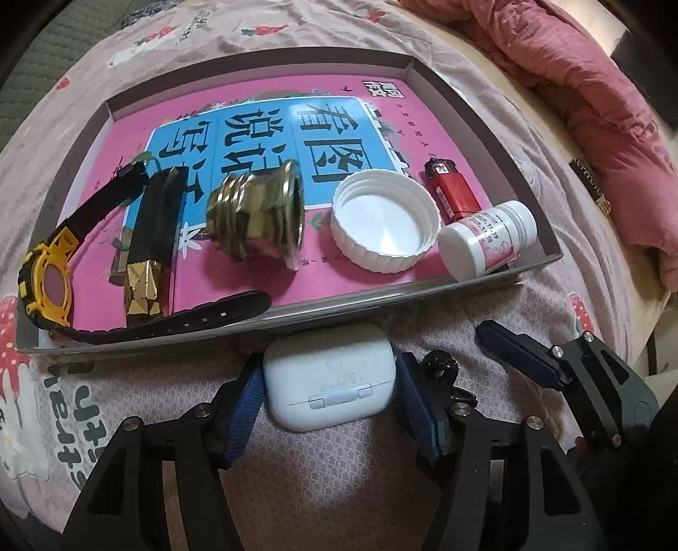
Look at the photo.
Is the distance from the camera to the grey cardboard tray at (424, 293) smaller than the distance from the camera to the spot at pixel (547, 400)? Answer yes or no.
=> Yes.
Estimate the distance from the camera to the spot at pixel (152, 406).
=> 9.0 centimetres.
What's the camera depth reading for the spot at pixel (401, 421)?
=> 10.4 centimetres.
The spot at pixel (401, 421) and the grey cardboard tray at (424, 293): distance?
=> 6.0 centimetres.
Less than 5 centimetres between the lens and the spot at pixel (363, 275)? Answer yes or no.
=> No.
